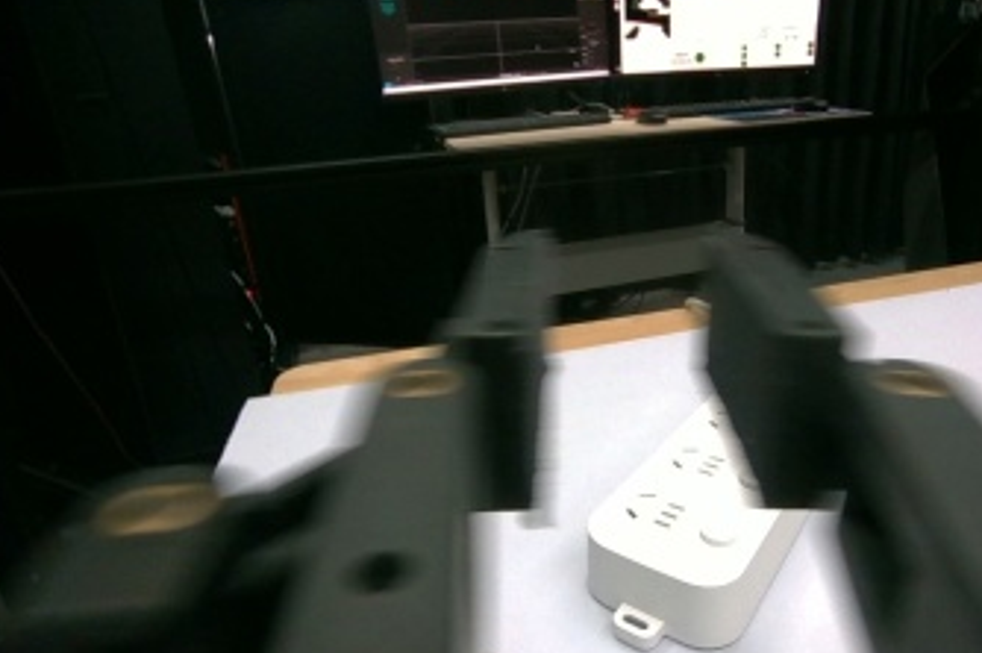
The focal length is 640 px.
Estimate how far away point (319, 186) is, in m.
1.063
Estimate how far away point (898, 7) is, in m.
2.394
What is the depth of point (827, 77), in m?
2.457
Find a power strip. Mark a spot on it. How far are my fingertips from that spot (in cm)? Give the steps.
Where the fingertips would meet: pixel (639, 323), depth ≈ 11.2 cm
Power strip: pixel (695, 525), depth ≈ 26.7 cm
Forward = object depth - fingertip depth = 26.7 - 11.2 = 15.5 cm
Right of the fingertips ≈ 3.7 cm
Down from the fingertips ≈ 8.7 cm
Total distance = sqrt(forward^2 + right^2 + down^2) = sqrt(15.5^2 + 3.7^2 + 8.7^2) = 18.2 cm
